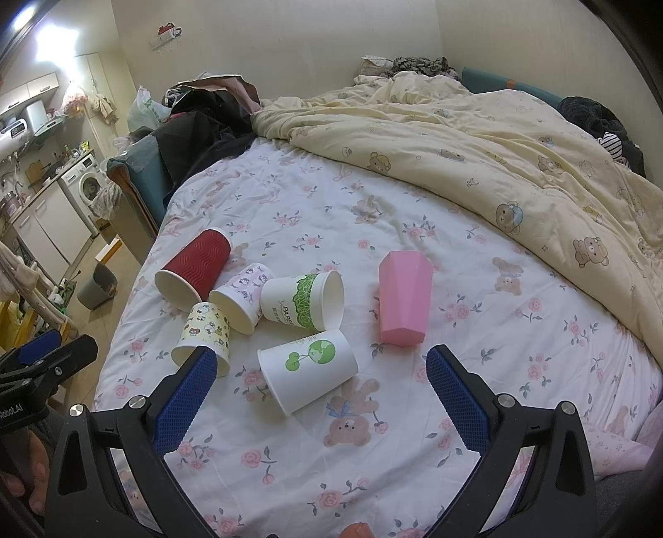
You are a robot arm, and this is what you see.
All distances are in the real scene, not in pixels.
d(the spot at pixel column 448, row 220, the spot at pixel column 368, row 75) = 53.1 in
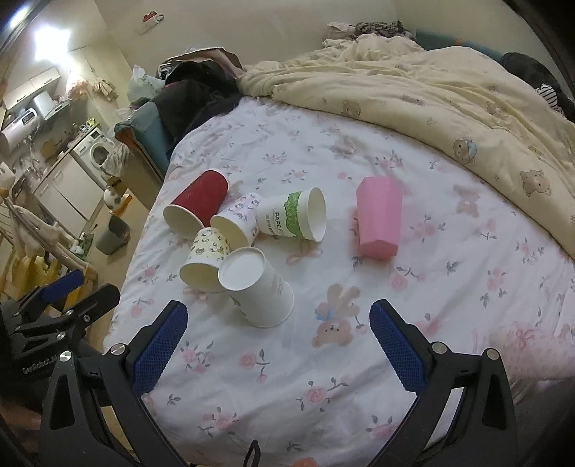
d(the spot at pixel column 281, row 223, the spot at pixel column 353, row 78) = 18.8 in
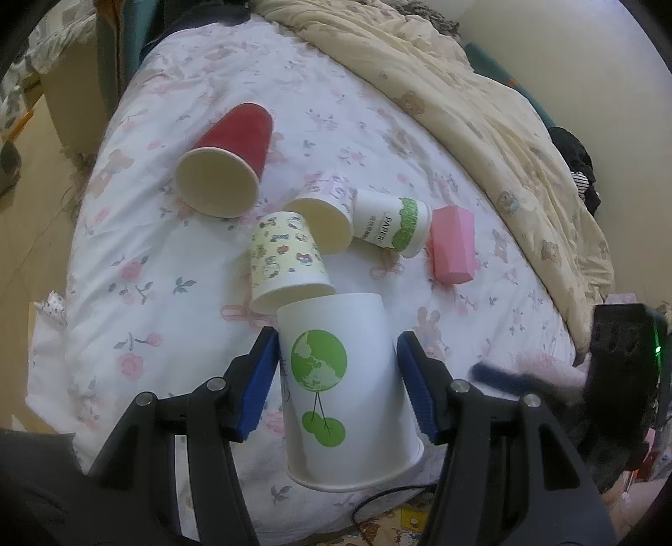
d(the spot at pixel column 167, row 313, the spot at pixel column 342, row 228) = 6.7 in
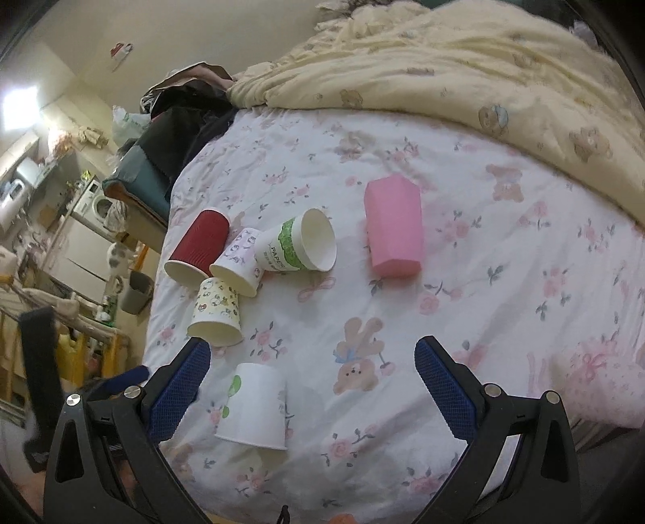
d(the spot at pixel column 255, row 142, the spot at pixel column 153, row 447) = 24.9 in
